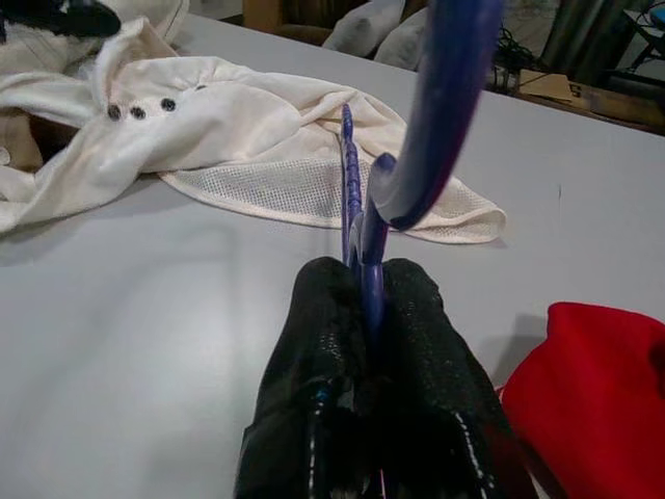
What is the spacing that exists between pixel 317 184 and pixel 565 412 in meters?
0.219

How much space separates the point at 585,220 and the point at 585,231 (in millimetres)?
17

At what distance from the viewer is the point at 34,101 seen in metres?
0.290

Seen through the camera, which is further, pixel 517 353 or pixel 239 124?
pixel 239 124

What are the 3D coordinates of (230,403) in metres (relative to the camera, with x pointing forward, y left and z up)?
(0.199, 0.047, -0.075)

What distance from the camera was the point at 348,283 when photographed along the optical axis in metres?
0.079

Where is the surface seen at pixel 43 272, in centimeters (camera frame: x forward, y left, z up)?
(24.6, 16.7, -1.5)

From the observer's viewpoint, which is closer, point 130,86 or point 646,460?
point 646,460

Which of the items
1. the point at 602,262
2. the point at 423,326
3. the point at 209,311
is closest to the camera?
the point at 423,326

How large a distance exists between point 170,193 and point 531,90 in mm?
1216

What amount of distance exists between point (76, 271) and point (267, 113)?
0.195 metres

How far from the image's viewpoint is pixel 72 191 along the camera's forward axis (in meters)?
0.282

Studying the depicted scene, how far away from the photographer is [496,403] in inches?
2.40

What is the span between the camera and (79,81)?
1.041ft

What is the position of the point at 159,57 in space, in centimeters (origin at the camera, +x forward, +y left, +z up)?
(36.8, 14.9, 16.6)

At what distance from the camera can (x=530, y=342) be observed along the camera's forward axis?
9.99 inches

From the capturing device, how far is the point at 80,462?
172 mm

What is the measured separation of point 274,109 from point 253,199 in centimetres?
9.5

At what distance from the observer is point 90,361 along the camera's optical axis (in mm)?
206

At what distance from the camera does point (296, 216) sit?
31.7 centimetres

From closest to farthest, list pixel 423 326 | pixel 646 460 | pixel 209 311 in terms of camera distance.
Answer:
pixel 423 326 → pixel 646 460 → pixel 209 311

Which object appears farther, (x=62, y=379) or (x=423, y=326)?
(x=62, y=379)
